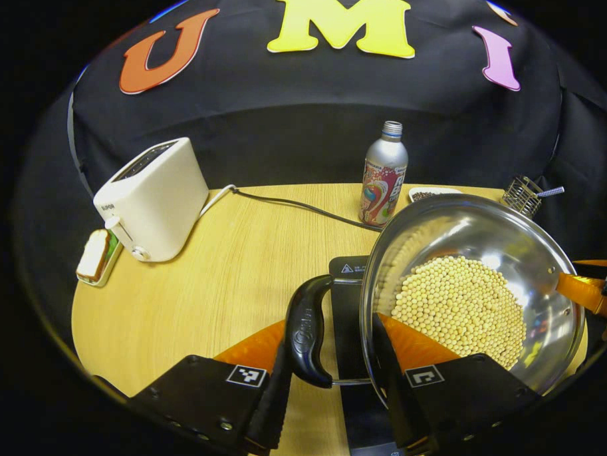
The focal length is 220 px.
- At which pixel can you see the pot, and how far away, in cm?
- (473,285), 17.3 cm
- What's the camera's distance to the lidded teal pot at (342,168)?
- I don't see any lidded teal pot in this image.
